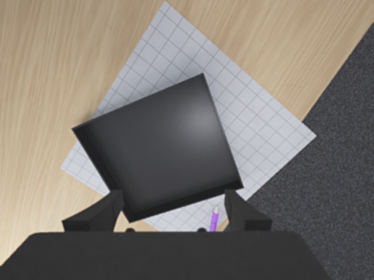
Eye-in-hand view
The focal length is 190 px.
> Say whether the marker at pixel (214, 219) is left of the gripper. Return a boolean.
False
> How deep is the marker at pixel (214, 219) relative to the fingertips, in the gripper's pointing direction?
20.6 centimetres
